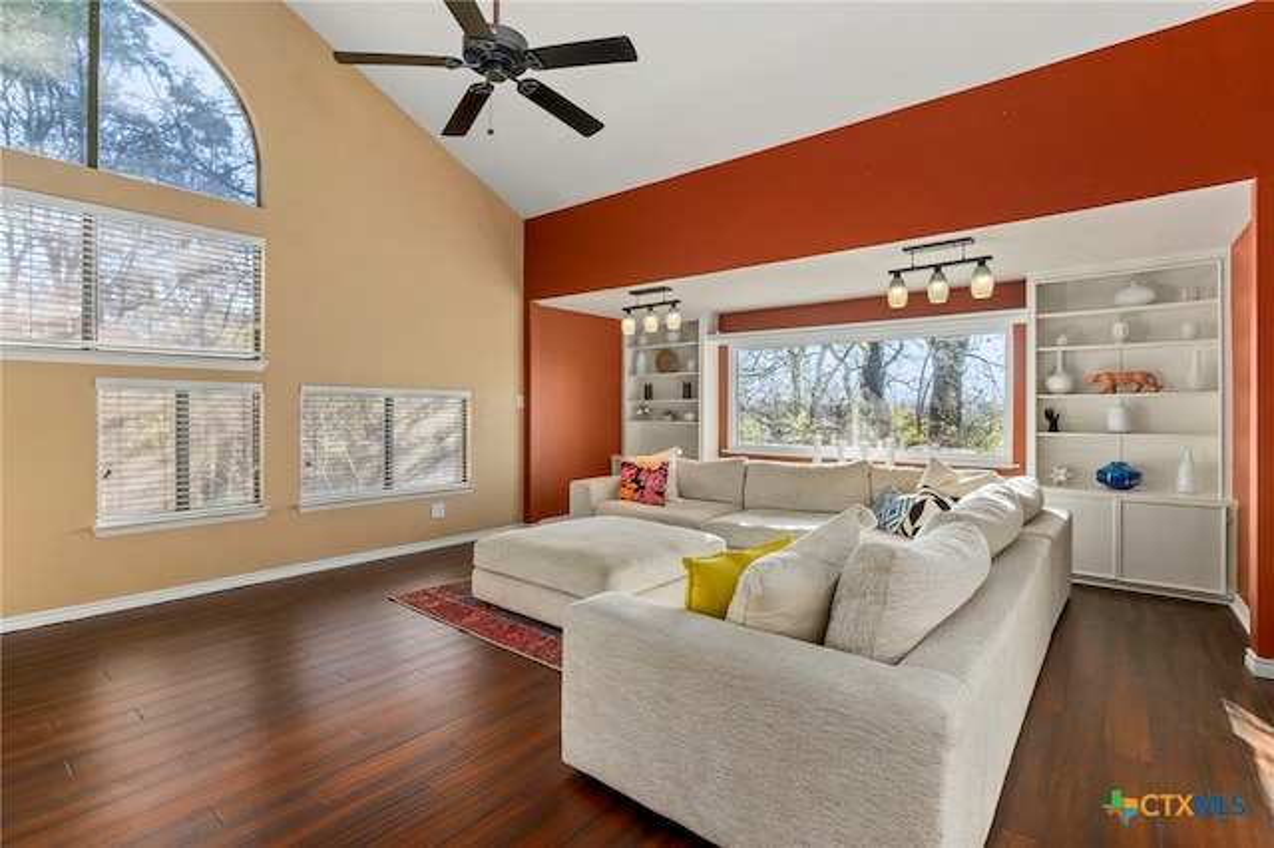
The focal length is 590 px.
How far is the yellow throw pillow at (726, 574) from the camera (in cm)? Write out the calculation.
Opposite edges: (682, 564), (793, 540)
Actual size ≈ 37.1 cm
Apparent size = √((793 − 682)² + (564 − 540)²) = 114 px
Distance from the camera = focal length × actual size ÷ apparent size = 590 × 37.1 ÷ 114 = 192.0 cm
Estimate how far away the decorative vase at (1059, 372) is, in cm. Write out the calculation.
Opposite edges: (1059, 350), (1059, 394)
Actual size ≈ 33.5 cm
Apparent size = 394 − 350 = 44 px
Distance from the camera = focal length × actual size ÷ apparent size = 590 × 33.5 ÷ 44 = 449.2 cm
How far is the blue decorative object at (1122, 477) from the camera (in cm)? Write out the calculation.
Opposite edges: (1096, 474), (1142, 477)
Actual size ≈ 33.4 cm
Apparent size = √((1142 − 1096)² + (477 − 474)²) = 46 px
Distance from the camera = focal length × actual size ÷ apparent size = 590 × 33.4 ÷ 46 = 428.4 cm
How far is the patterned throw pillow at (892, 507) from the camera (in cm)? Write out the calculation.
Opposite edges: (900, 491), (880, 530)
Actual size ≈ 29.0 cm
Apparent size = √((900 − 880)² + (530 − 491)²) = 44 px
Distance from the camera = focal length × actual size ÷ apparent size = 590 × 29.0 ÷ 44 = 388.9 cm
